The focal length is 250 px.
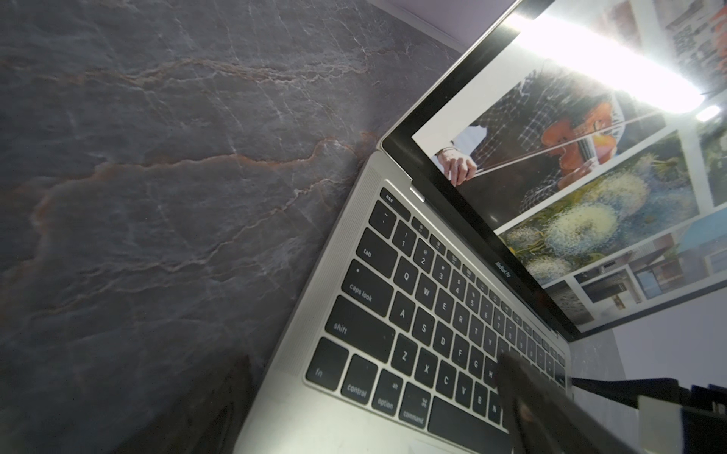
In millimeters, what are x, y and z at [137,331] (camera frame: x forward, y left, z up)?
(83, 75, -33)

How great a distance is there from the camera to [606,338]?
1.380ft

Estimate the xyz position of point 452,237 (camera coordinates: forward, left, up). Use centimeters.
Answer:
(19.1, -6.4, -0.9)

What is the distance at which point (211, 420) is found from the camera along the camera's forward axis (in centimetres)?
8.0

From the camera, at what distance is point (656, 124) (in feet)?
0.469

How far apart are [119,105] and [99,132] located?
1.2 cm

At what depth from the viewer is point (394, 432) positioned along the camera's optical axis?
0.126 meters

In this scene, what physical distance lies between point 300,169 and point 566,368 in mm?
339

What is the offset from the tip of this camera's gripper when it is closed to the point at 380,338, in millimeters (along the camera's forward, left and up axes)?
(37, -7, -5)

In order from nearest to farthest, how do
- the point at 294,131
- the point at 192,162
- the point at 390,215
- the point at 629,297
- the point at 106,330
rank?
1. the point at 106,330
2. the point at 192,162
3. the point at 294,131
4. the point at 390,215
5. the point at 629,297

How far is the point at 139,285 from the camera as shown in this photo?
3.38 inches

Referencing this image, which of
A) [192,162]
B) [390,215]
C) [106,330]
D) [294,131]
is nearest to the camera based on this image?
[106,330]

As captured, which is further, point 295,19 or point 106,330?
point 295,19

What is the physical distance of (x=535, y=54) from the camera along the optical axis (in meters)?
0.128

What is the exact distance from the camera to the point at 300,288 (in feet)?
0.392

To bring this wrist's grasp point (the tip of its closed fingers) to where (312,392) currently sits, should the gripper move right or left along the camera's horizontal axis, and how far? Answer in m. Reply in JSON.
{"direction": "left", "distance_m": 0.023}

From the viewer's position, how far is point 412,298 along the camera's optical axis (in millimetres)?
153

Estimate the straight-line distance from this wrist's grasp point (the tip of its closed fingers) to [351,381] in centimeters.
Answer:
3.0

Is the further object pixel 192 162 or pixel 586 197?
pixel 586 197

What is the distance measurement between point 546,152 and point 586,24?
0.060 m

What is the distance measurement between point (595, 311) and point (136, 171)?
0.344m

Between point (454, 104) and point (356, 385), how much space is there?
146mm

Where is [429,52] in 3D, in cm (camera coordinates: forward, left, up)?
(23.8, -5.8, 15.0)

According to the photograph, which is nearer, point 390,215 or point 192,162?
point 192,162

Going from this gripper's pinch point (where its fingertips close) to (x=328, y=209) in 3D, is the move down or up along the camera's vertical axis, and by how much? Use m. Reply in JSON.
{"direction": "up", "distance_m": 0.058}

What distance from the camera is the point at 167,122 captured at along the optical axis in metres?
0.100

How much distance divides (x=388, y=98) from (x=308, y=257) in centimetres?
12.7
